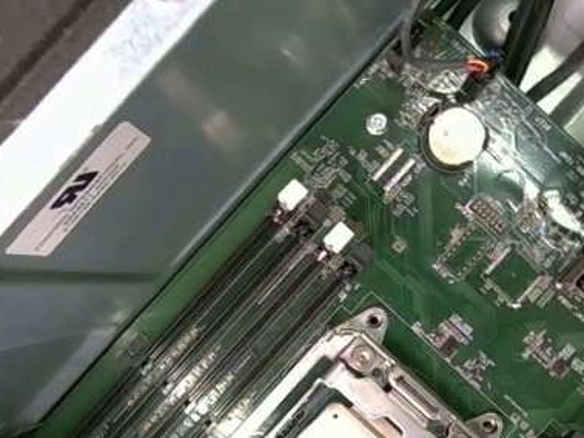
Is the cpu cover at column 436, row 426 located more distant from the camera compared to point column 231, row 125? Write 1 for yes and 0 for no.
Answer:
1
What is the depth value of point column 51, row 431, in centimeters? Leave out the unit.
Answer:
21.5
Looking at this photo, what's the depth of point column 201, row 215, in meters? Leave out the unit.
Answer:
0.198
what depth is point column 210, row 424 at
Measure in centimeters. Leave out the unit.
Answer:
21.1
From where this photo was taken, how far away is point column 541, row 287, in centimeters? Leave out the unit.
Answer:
21.2
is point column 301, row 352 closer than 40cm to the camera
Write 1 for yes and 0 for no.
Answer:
1
